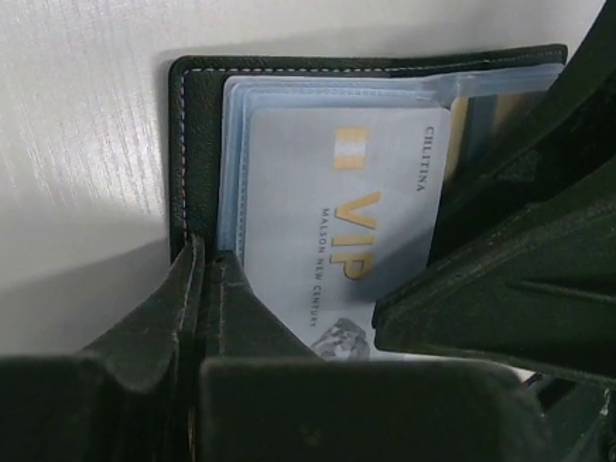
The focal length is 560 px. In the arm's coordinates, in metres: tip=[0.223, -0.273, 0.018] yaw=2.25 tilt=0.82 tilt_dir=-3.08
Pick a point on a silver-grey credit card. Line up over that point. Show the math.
Silver-grey credit card: pixel (344, 182)
Spot straight below the gripper: (204, 256)
Gap right in the image ≈ 0.028 m
Gap up in the image ≈ 0.022 m
Image right, in the arm's axes = (cos(yaw), sin(yaw)) = (cos(2.25), sin(2.25)) = (-0.628, 0.778)
Image up, in the arm's axes = (-sin(yaw), cos(yaw)) = (-0.778, -0.628)
Move = gap right · image right + gap up · image up = 0.028 · (-0.628, 0.778) + 0.022 · (-0.778, -0.628) = (-0.035, 0.008) m
New position = tip + move = (0.223, -0.273) + (-0.035, 0.008) = (0.188, -0.265) m
Distance to move = √((-0.035)² + 0.008²) = 0.036 m
Lined up before moving (within 0.02 m)? 0.036 ≥ 0.02, so no
